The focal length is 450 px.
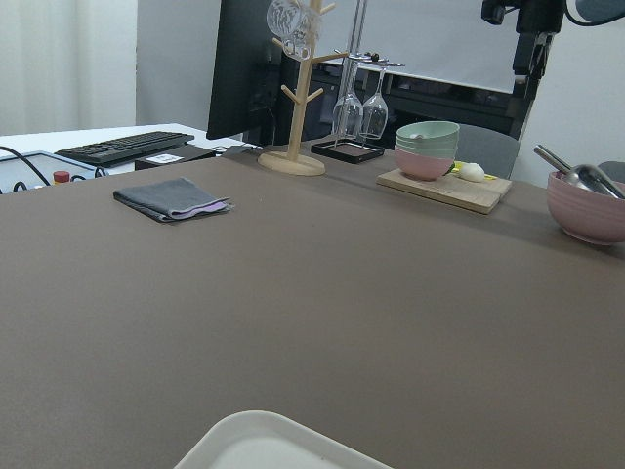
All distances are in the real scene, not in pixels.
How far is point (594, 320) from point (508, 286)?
10.0 cm

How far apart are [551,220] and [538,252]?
23.9 cm

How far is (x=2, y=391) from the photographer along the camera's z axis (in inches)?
11.74

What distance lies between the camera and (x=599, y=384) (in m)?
0.411

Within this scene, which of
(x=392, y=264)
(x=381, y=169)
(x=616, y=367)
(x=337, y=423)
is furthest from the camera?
(x=381, y=169)

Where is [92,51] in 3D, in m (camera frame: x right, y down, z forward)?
(-1.135, -0.956, 2.329)

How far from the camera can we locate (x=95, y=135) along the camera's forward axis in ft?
4.619

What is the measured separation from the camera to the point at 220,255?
0.537 metres

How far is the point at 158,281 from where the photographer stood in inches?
18.13

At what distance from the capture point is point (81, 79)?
2.418 meters

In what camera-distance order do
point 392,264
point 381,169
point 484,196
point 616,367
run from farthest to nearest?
point 381,169 > point 484,196 > point 392,264 > point 616,367

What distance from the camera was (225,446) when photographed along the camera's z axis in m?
0.281

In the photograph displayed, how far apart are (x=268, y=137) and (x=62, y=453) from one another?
107.2 cm

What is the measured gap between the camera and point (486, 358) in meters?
0.424

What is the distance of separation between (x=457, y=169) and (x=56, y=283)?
952 millimetres

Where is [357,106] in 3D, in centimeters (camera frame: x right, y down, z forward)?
(11.6, -33.9, 117.3)

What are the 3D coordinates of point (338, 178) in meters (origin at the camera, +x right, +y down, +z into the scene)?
(0.054, -0.126, 0.968)

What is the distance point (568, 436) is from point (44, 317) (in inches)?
16.84

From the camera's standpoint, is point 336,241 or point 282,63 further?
point 282,63

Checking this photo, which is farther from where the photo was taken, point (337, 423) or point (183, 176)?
point (183, 176)

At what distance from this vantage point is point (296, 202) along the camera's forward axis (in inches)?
30.21

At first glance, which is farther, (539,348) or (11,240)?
(11,240)

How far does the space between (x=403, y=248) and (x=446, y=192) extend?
13.01 inches
